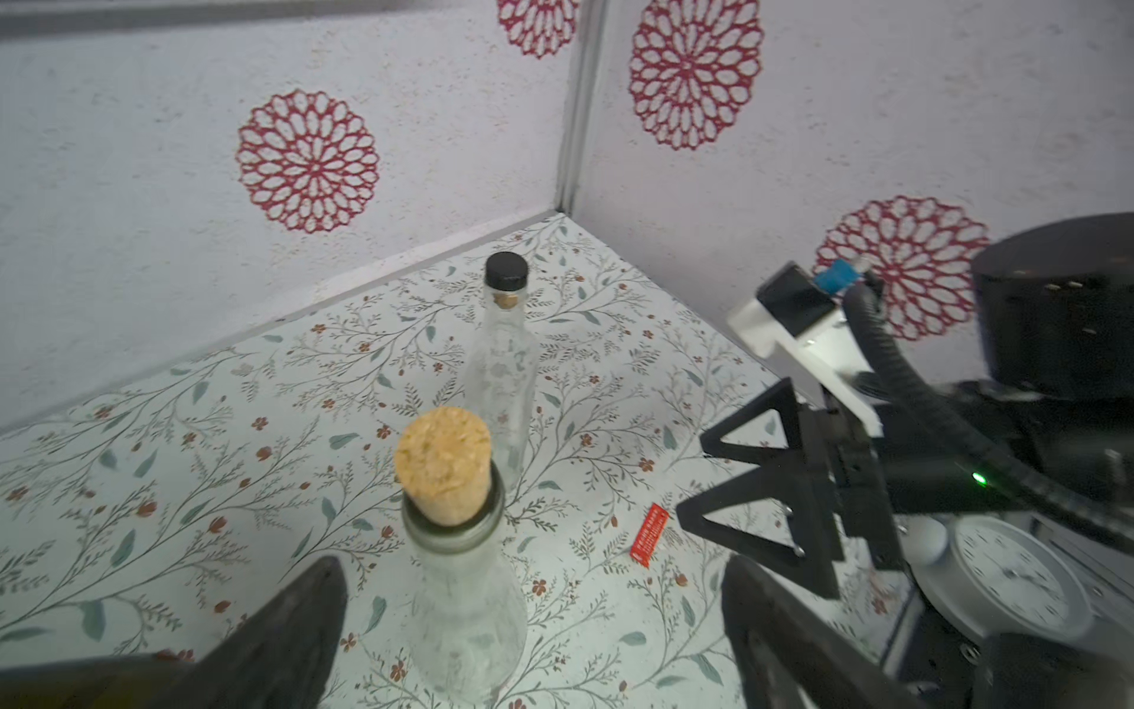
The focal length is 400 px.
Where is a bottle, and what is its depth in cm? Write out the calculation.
Location: (505, 348)
Endpoints: (467, 365), (535, 374)
Apparent size = √((535 - 467)² + (374 - 365)²) = 69 px
Real size ≈ 5.5 cm
Depth = focal length · real size / apparent size = 400 · 5.5 / 69 = 31.9 cm
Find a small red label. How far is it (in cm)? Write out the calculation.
Location: (655, 518)
Endpoints: (638, 562), (660, 507)
Apparent size = √((660 - 638)² + (562 - 507)²) = 59 px
Real size ≈ 5.9 cm
Depth = focal length · real size / apparent size = 400 · 5.9 / 59 = 40.0 cm
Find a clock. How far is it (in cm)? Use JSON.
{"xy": [990, 574], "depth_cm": 38.8}
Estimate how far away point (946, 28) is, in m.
0.377
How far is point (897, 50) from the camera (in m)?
0.405
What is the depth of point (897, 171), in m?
0.444
